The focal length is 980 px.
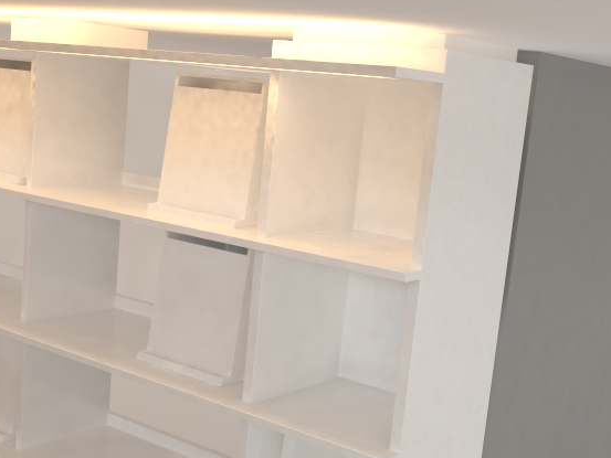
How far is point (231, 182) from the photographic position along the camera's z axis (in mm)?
1987

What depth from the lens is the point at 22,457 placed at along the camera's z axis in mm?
2357

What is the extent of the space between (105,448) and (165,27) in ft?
3.47

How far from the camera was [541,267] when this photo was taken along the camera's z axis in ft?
6.84

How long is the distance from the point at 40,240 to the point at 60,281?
0.42ft

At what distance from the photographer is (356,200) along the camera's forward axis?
2.09 meters

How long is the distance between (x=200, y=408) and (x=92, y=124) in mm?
3012

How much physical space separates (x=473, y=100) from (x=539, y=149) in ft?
1.04

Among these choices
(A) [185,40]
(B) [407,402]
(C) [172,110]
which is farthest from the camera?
(A) [185,40]

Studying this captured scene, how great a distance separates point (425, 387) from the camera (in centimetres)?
175

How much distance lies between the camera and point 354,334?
2.12 m

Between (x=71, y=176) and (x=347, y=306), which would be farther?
(x=71, y=176)

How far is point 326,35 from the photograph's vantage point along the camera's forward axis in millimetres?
1788

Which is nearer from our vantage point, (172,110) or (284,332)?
(284,332)

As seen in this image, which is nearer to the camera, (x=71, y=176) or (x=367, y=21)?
(x=367, y=21)

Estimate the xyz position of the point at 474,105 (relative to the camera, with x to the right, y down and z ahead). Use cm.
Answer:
(29, -21, 172)

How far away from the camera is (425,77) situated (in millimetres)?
1570

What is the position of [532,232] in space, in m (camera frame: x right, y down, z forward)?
(0.46, 0.01, 2.01)

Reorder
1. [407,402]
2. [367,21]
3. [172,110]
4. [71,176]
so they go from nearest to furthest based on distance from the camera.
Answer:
1. [367,21]
2. [407,402]
3. [172,110]
4. [71,176]

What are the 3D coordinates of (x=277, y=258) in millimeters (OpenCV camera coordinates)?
(-54, 58, 1901)

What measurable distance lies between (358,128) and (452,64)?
1.47 feet

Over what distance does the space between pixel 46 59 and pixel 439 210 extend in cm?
110

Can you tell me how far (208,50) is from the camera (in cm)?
355
